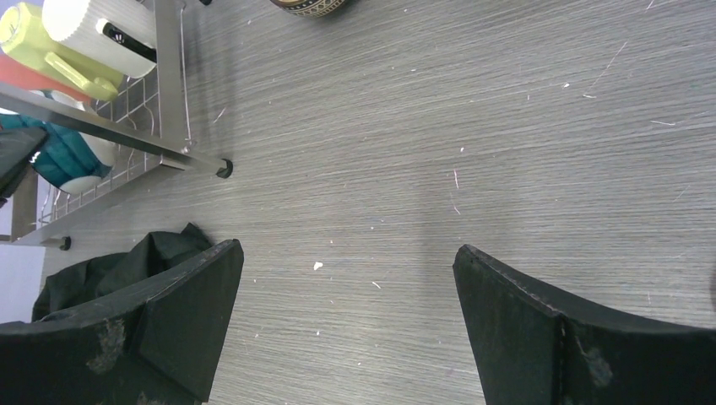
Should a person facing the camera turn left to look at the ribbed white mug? No.
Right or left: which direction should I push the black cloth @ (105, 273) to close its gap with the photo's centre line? Right.
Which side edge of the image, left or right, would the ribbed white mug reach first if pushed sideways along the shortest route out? Left.
